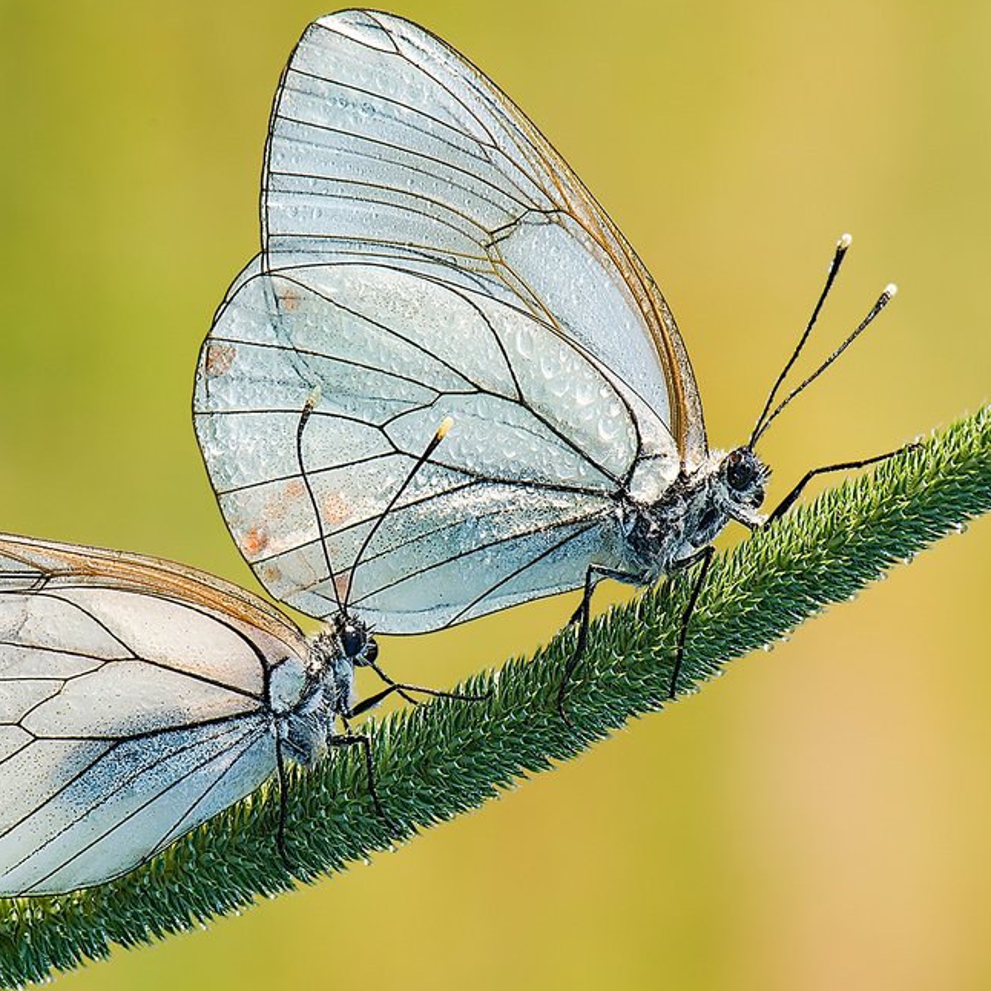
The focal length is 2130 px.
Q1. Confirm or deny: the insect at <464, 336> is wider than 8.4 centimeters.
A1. No.

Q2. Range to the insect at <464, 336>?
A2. Roughly 12 centimeters.

